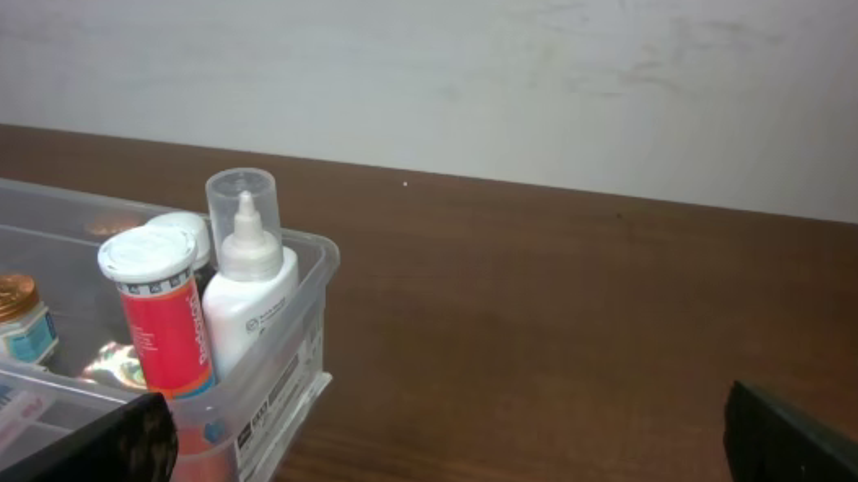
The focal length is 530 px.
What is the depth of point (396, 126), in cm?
62.6
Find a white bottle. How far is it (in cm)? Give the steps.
Pixel: (254, 284)
Endpoints: (217, 373), (270, 235)
Apparent span = sqrt((270 - 217)^2 + (373 - 235)^2) = 148 px
Actual span: about 7.3 cm
Depth = focal length * actual span / apparent span = 530 * 7.3 / 148 = 26.1 cm
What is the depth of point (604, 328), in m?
0.396
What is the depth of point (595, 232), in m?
0.527
